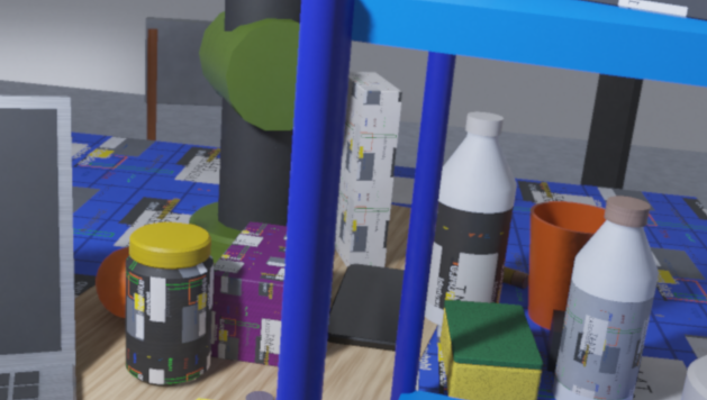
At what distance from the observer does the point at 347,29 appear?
29.9 cm

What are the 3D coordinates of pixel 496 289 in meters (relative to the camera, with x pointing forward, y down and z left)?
(0.774, 0.077, -0.123)

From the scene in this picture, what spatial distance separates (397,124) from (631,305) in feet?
0.980

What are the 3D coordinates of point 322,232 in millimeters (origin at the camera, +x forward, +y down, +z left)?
(319, 11, 11)

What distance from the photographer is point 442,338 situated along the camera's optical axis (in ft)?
2.425

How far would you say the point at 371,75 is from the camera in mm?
892

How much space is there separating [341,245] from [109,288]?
0.260 meters

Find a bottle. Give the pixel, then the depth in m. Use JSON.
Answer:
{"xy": [472, 219], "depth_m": 0.742}

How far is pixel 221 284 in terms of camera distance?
0.675 m

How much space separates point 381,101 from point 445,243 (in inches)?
6.08

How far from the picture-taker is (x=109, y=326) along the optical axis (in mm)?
730

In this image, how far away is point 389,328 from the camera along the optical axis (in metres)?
0.747

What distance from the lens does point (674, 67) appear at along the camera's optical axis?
279 mm

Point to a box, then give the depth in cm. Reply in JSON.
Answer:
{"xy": [368, 169], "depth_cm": 84.9}

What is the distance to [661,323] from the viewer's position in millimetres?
826
